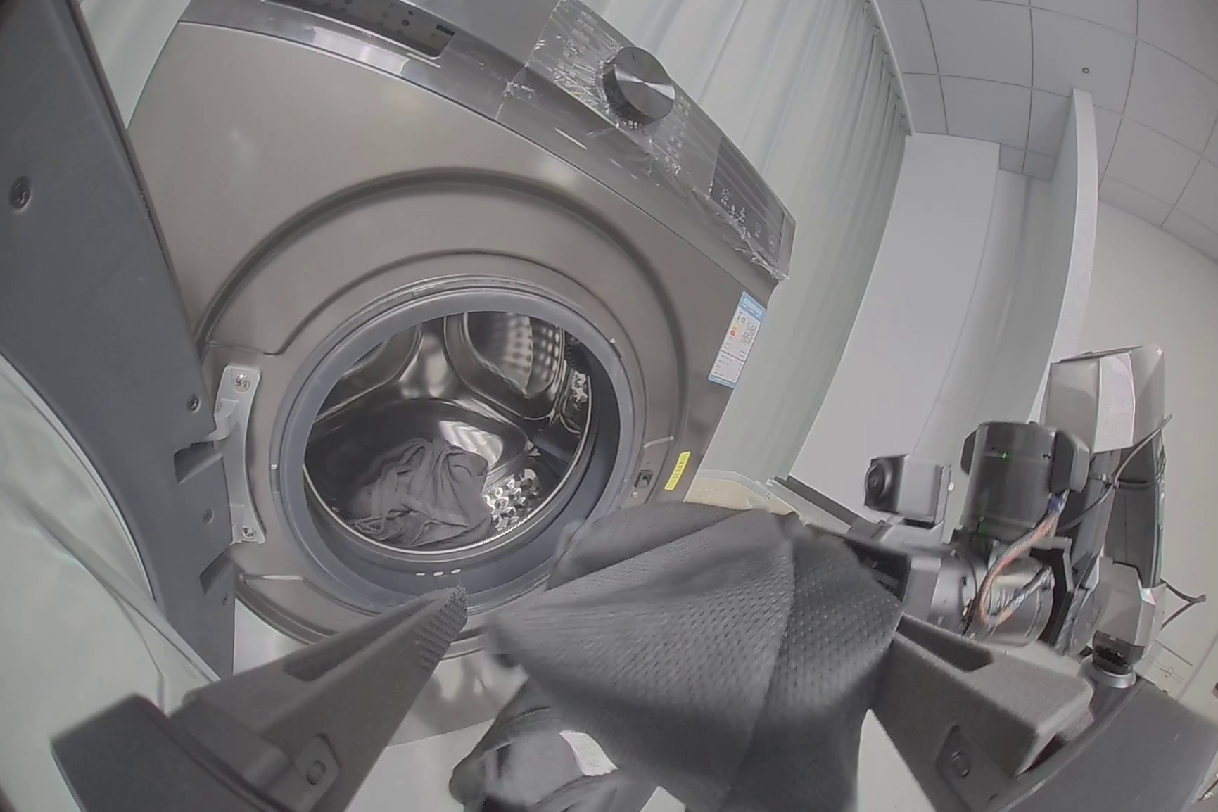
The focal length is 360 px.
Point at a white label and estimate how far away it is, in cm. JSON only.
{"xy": [749, 316], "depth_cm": 43.8}
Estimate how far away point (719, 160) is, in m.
0.309
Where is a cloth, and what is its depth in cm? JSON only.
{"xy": [421, 496], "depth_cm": 42.3}
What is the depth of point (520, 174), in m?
0.213
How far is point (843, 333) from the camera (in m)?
2.139
